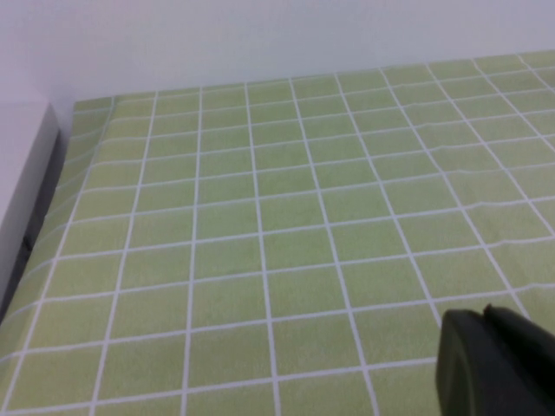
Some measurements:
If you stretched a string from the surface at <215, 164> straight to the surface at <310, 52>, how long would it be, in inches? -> Approx. 7.6in
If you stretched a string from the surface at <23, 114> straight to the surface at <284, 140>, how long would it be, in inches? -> Approx. 10.5in
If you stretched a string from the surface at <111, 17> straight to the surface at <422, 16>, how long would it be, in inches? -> Approx. 12.0in
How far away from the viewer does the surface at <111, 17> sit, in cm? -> Approx. 50.1cm
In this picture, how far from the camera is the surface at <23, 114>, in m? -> Approx. 0.517m
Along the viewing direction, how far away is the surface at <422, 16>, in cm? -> Approx. 53.7cm
